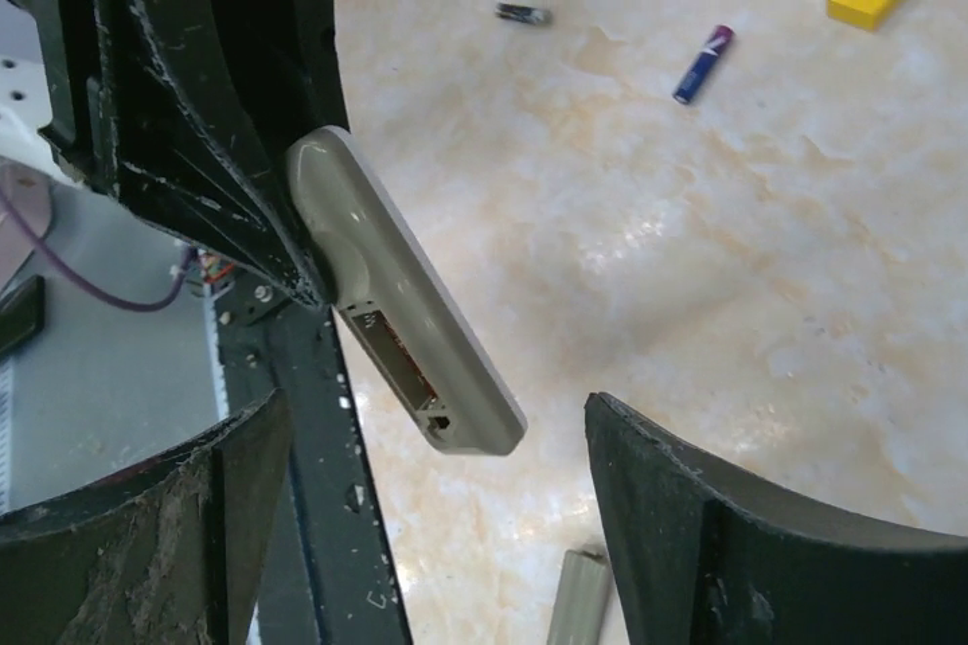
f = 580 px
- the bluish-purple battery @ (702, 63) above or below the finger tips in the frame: Above
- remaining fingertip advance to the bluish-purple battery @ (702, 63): 23.1 cm
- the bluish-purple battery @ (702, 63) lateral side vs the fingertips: Right
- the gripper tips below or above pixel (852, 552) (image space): Above
